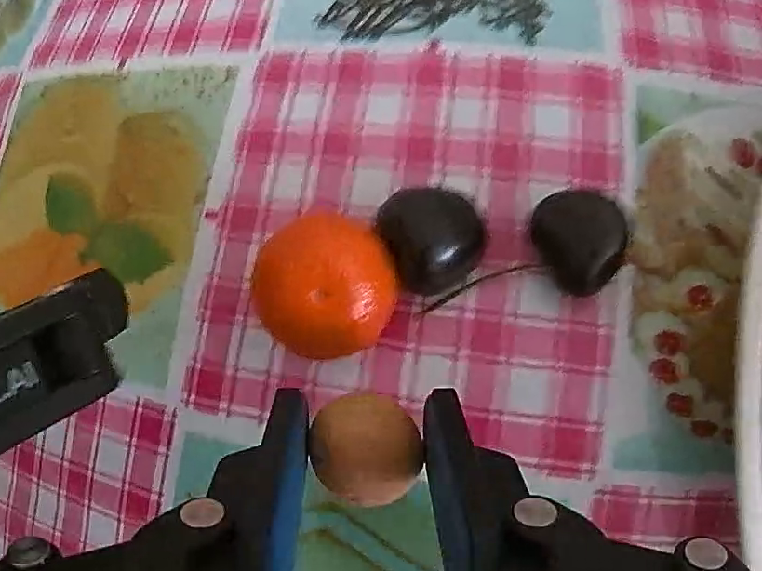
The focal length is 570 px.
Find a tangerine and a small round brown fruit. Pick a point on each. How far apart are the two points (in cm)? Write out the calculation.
Tangerine: pixel (323, 277), depth ~ 13.7 cm
Small round brown fruit: pixel (364, 436), depth ~ 11.3 cm
Offset across the image ~ 3.3 cm
Depth offset = 13.7 - 11.3 = 2.4 cm
Total distance = sqrt(offset across the image**2 + depth offset**2) = sqrt(3.3**2 + 2.4**2) = 4.1 cm
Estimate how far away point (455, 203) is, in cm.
14.8
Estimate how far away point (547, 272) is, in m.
0.155
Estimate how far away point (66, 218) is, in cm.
19.8
